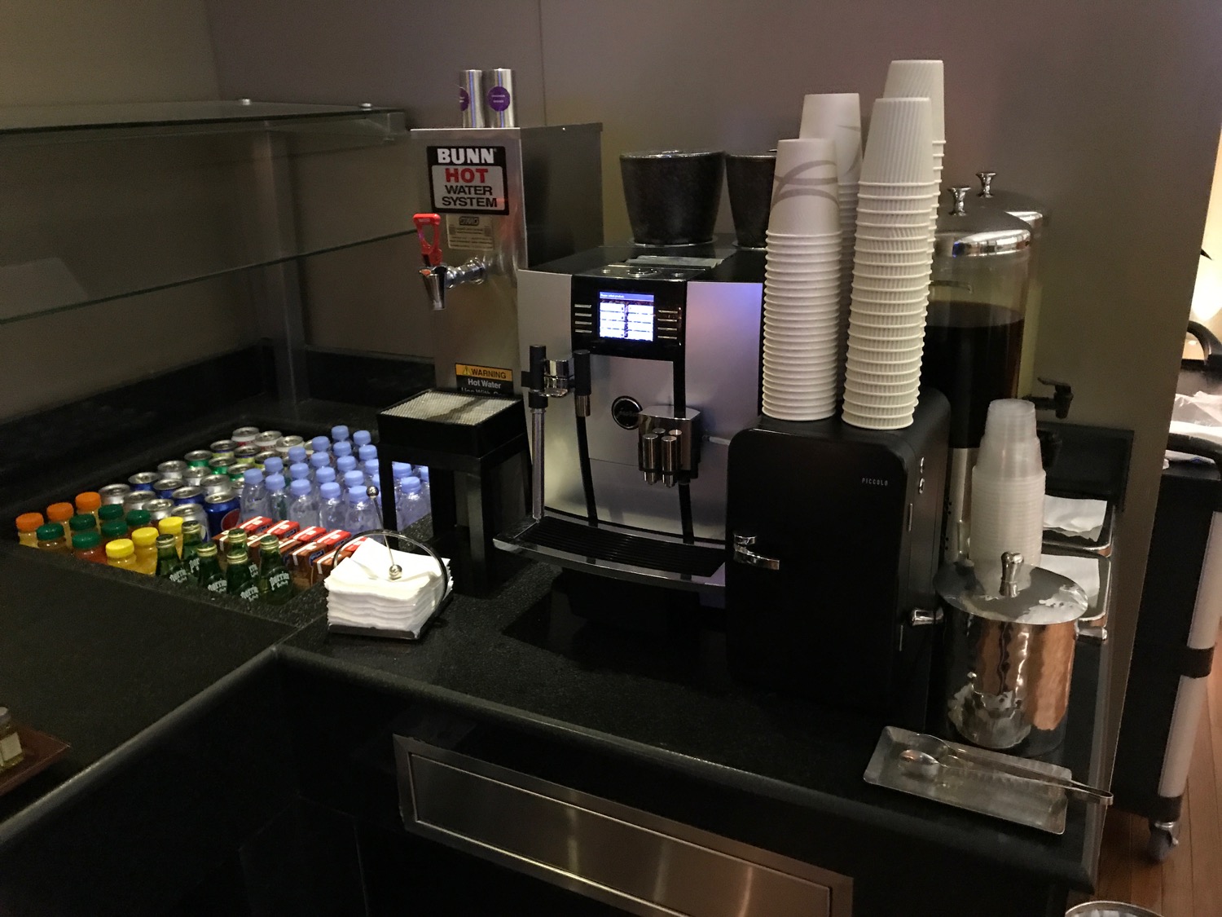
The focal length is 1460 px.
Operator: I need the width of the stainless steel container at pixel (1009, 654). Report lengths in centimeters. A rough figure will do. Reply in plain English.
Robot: The true width of the stainless steel container at pixel (1009, 654) is 14 centimeters.
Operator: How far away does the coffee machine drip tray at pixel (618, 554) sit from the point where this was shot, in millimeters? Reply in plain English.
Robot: The estimated depth of the coffee machine drip tray at pixel (618, 554) from the camera is 1813 millimeters.
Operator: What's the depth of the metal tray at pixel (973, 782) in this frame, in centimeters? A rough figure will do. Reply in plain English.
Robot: Along the camera's viewing axis, the metal tray at pixel (973, 782) is 154 centimeters out.
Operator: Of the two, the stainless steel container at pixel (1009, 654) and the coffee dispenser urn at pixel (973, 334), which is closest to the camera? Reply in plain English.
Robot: The stainless steel container at pixel (1009, 654) and the coffee dispenser urn at pixel (973, 334) differ in depth, and the closer of them is the stainless steel container.
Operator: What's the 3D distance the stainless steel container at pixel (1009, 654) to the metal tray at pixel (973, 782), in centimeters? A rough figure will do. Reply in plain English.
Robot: A string stretched from the stainless steel container at pixel (1009, 654) to the metal tray at pixel (973, 782) would measure 14 centimeters.
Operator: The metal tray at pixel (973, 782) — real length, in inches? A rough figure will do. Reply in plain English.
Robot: The true length of the metal tray at pixel (973, 782), not its pixel size, is 8 inches.
